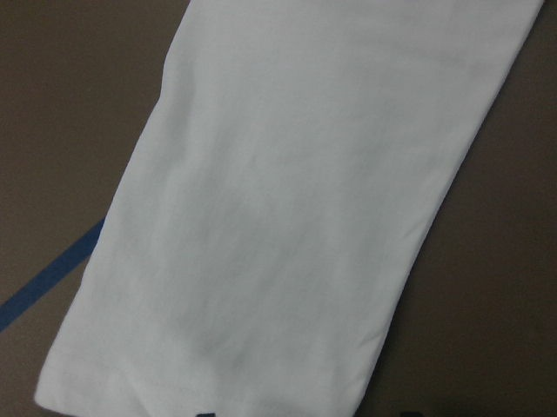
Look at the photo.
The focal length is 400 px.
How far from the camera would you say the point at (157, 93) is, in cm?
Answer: 20.5
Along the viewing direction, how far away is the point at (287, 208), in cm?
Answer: 18.3
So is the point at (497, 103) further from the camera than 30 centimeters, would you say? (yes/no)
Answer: No.
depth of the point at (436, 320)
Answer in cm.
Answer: 16.5
